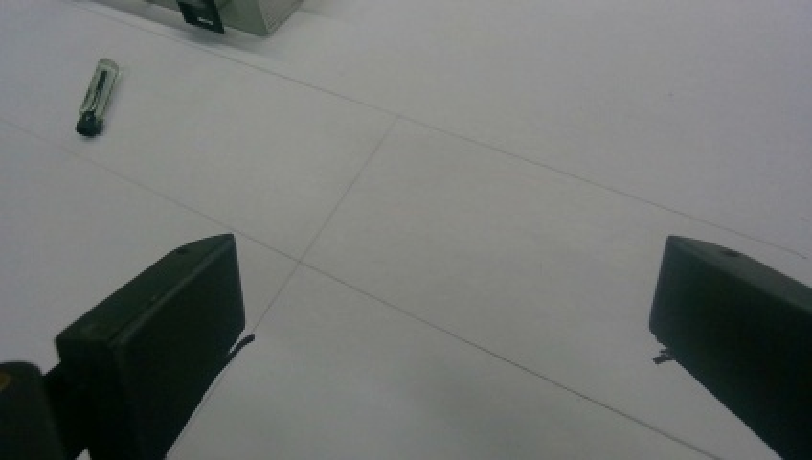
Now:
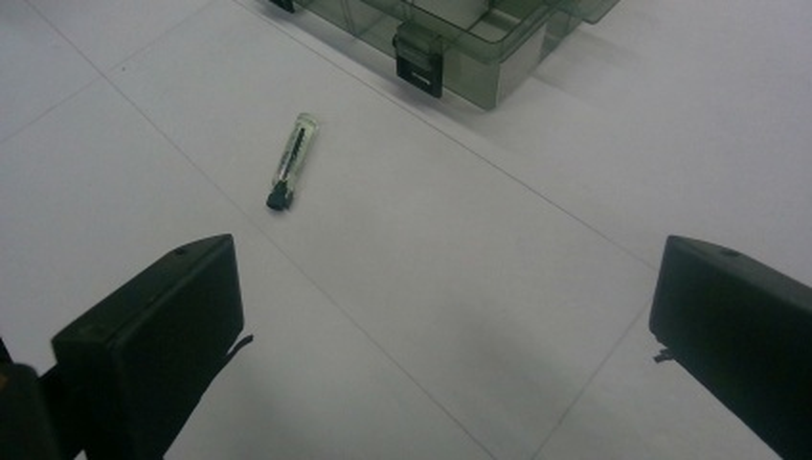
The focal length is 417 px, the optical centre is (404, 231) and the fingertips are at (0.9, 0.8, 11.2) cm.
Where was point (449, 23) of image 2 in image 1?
out of view
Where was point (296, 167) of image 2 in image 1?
[103, 101]
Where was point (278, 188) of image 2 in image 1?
[86, 117]
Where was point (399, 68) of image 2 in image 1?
[185, 16]
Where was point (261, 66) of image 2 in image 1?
[61, 34]
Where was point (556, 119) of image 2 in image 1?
[318, 36]
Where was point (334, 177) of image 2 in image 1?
[139, 104]
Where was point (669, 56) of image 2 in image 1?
out of view
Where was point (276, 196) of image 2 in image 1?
[85, 122]
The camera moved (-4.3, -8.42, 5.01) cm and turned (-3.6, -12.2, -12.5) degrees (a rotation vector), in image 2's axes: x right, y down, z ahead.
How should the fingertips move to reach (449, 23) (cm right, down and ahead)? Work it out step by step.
In image 1: out of view, so can't triangulate
Estimated depth ≈ 17.0 cm
Right of the camera = (x - centre x) · depth / focal length = (449 - 404) · 17.0 / 417 = 1.8 cm
Down from the camera = (y - centre y) · depth / focal length = (23 - 231) · 17.0 / 417 = -8.5 cm
Offset = (right, down, depth) - fingertips = (1.8, -8.5, 17.0) - (0.9, 0.8, 11.2) = (0.9, -9.3, 5.8) cm
Would closing now pinch that exact spot? no
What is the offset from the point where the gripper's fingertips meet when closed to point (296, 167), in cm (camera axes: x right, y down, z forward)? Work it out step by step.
In image 1: (103, 101)
Lens distortion: small
Without the rotation = (103, 101) rotated by (3.6, 12.2, 12.5) degrees = (249, 40)
Parallax in y = 40 - 167 = -127 px
Pixels from centre = 40 - 231 = -191 px
Depth = (focal length · move down - pixels from centre · move ahead) / parallax = (417 · (-8.42) - (-191) · 5.01) / (-127) = (-3511.14 - (-956.91)) / (-127) = -2554.23 / (-127) = 20.1 cm
Right of the camera = (x - centre x) · depth / focal length = (296 - 404) · 20.1 / 417 = -5.2 cm
Down from the camera = (y - centre y) · depth / focal length = (167 - 231) · 20.1 / 417 = -3.1 cm
Offset = (right, down, depth) - fingertips = (-5.2, -3.1, 20.1) - (0.9, 0.8, 11.2) = (-6.1, -3.9, 8.9) cm
Would closing now pinch that exact spot? no
